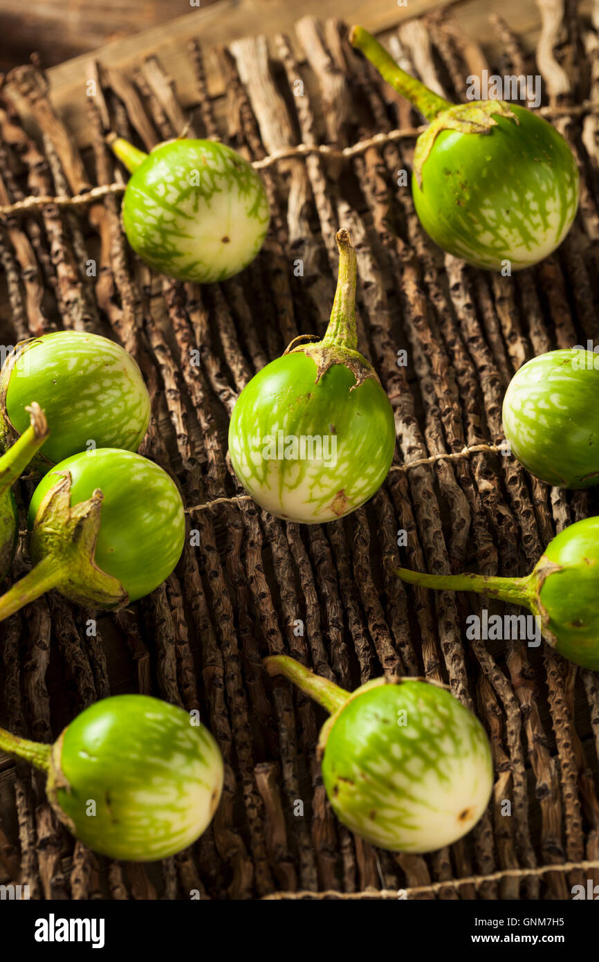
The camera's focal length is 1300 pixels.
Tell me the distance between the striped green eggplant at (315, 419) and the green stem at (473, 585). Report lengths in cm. 5.6 centimeters
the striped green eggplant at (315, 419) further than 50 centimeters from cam no
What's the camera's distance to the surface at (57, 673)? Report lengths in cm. 32.9 centimeters
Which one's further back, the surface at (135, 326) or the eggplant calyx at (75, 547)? the surface at (135, 326)
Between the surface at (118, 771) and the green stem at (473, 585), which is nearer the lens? the surface at (118, 771)
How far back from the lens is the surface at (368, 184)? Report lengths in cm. 40.1 centimeters
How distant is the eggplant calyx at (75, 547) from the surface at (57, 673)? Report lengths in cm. 4.8 centimeters
